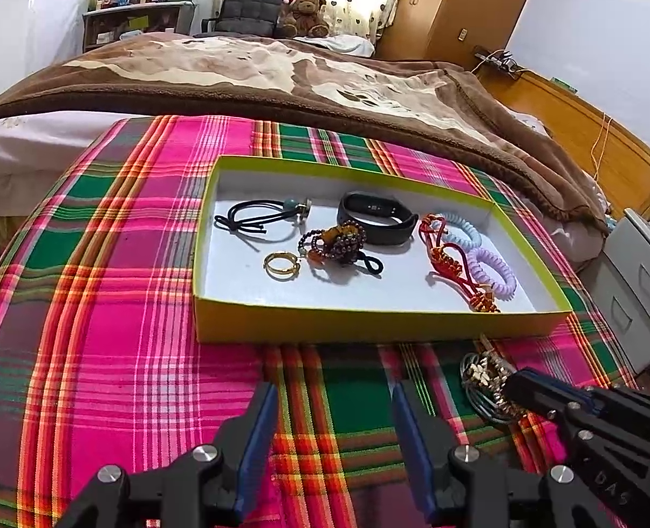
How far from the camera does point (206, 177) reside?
0.273 metres

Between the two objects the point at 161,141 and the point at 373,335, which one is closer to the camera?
the point at 373,335

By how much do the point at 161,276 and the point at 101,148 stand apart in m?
0.208

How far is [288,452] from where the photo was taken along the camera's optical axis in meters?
0.130

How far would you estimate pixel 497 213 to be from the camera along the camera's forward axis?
0.316m

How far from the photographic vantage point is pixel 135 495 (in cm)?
5.8

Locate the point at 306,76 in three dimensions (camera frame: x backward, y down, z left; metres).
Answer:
(-0.982, -0.631, 0.065)

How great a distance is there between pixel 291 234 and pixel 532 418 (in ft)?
0.697

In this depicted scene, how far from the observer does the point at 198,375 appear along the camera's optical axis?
0.476ft

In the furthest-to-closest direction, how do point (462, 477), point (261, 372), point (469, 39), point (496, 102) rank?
point (469, 39), point (496, 102), point (261, 372), point (462, 477)

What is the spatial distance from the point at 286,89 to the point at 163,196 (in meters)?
0.629

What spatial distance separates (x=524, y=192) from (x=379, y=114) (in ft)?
1.310

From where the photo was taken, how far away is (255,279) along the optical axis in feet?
0.653

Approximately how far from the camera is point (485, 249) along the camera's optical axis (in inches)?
11.17

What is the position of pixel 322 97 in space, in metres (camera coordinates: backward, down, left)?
(-0.686, -0.378, 0.007)

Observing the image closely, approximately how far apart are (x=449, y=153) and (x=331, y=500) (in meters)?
0.610

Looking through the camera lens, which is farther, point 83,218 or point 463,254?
point 463,254

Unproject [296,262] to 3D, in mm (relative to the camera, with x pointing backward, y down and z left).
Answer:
(-214, -1, 18)

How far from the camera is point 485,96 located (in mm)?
1256

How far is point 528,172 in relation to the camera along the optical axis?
64.3 cm

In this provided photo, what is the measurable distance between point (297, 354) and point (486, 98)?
4.969 ft

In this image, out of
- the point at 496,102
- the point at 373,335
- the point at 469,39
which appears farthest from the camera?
the point at 469,39
